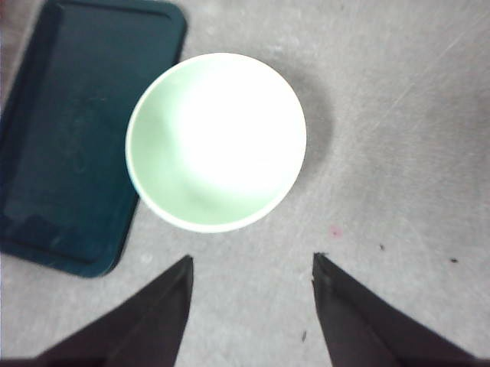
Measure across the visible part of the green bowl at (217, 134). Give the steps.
Actual size ≈ 14.1 cm
Edge pixels: (215, 53), (215, 232)
Size in the image = 232 − 53 = 179 px
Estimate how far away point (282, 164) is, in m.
0.29
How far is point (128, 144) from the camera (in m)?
0.27
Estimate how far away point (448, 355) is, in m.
0.07
